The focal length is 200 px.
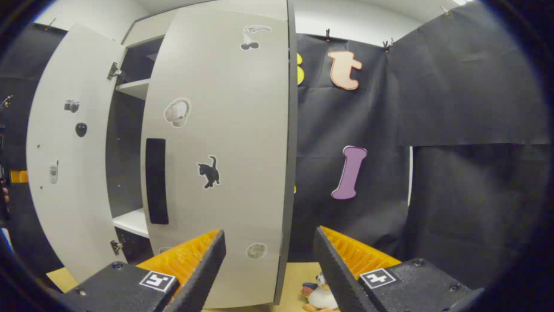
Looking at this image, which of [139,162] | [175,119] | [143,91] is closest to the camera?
[175,119]

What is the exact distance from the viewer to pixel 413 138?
76.1 centimetres

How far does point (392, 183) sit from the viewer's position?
913 mm

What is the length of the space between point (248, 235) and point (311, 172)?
0.62 m

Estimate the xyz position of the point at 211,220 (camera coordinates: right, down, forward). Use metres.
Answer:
(-0.130, 0.147, 0.344)

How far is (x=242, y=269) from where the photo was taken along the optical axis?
368 mm

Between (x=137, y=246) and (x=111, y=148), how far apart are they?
43.1 centimetres

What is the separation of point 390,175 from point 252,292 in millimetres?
918

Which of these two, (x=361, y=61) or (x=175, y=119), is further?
(x=361, y=61)

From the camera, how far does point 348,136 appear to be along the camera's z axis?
93.7 centimetres

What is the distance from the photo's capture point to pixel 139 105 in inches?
20.30

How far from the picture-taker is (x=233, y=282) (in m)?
0.37

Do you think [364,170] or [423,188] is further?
[364,170]

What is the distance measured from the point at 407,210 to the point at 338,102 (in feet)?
2.66

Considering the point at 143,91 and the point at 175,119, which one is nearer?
the point at 175,119

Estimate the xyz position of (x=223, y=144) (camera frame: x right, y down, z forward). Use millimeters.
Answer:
(-99, -24, 345)

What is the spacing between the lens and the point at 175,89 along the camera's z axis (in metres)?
0.32

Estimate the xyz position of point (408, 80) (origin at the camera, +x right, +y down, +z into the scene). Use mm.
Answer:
(709, -446, 756)

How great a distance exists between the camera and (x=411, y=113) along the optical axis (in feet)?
2.53

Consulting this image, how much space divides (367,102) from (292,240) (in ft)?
3.09

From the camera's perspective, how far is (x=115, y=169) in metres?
0.42

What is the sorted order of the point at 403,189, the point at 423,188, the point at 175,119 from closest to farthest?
the point at 175,119 → the point at 423,188 → the point at 403,189

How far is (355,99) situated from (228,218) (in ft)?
3.04
